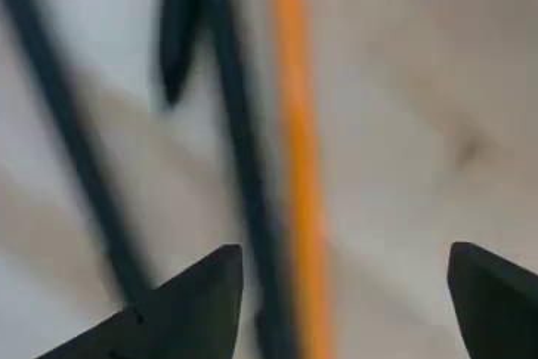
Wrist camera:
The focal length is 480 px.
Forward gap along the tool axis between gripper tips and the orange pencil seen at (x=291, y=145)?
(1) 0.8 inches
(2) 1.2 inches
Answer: (2)
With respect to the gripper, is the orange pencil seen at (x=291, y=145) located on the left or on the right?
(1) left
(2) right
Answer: (1)
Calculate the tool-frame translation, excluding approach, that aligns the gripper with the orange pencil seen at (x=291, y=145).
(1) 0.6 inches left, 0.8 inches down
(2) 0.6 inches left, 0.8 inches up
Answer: (2)
